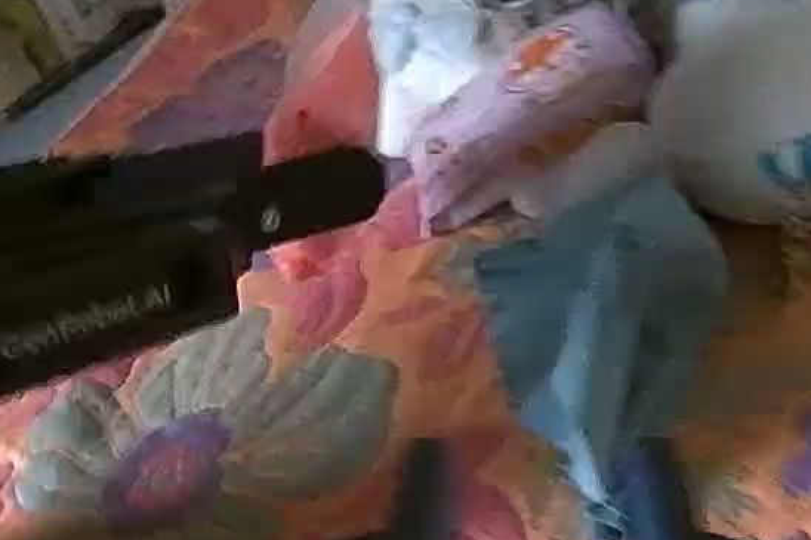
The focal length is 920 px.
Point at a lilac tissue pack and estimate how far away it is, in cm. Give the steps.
Position in the image: (521, 102)
Edges: (412, 188), (642, 37)
Span in the image = √((642 - 412)² + (188 - 37)²) = 275 px
Actual span ≈ 8.6 cm
Depth = focal length × actual span / span in the image = 920 × 8.6 / 275 = 28.8 cm
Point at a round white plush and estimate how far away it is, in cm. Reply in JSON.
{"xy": [789, 114], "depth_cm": 21.0}
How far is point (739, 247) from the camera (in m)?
0.25
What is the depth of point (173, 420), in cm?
25.0
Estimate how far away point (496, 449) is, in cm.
21.7
